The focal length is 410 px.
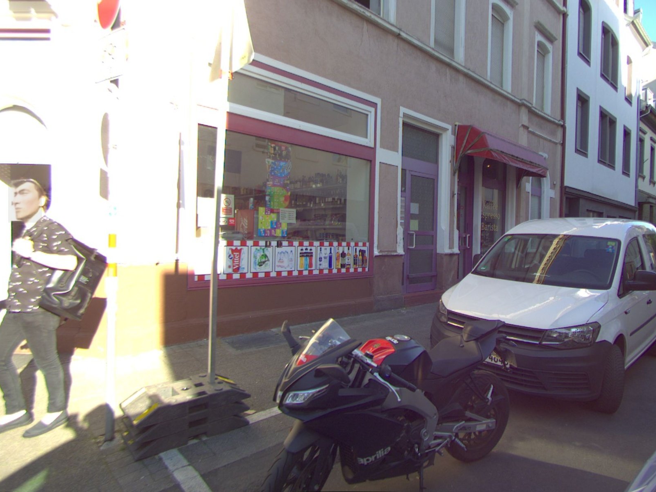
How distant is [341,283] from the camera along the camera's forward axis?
6813 millimetres

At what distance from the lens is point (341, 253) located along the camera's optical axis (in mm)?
6877

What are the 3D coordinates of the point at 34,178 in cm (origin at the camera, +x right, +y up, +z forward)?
(-211, 46, 304)

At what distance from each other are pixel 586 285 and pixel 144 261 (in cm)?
468

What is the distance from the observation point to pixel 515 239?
5636 mm

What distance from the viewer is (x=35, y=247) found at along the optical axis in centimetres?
294

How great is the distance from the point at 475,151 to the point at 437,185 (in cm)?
103

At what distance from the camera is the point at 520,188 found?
1118 cm

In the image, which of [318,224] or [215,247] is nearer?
[215,247]

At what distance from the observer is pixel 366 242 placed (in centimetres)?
728

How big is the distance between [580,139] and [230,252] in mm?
14846

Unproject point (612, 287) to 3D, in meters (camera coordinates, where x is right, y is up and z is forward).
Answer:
(2.71, -0.38, 3.75)

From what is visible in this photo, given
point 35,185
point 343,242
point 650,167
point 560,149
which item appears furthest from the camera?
point 650,167

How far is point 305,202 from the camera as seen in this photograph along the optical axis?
356 inches

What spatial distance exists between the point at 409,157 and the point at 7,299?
6.86 meters

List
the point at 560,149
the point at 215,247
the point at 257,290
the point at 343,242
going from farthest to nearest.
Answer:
the point at 560,149 → the point at 343,242 → the point at 257,290 → the point at 215,247

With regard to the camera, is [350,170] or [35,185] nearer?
[35,185]

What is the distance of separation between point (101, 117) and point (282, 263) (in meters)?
2.88

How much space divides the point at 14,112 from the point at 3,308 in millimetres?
3039

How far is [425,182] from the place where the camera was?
885 centimetres

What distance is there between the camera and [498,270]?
4.65 meters

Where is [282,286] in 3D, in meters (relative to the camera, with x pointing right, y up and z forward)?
(-0.67, -0.58, 6.08)
